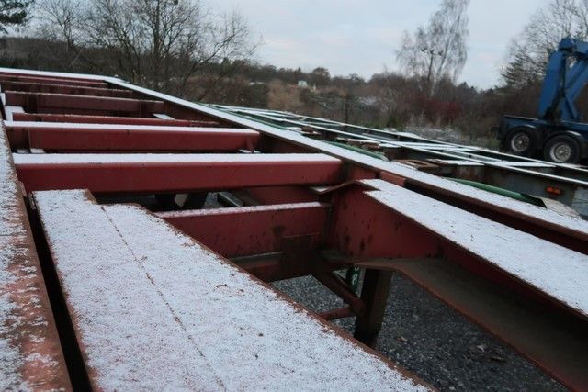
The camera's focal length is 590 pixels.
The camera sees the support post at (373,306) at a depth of 3.90 m.
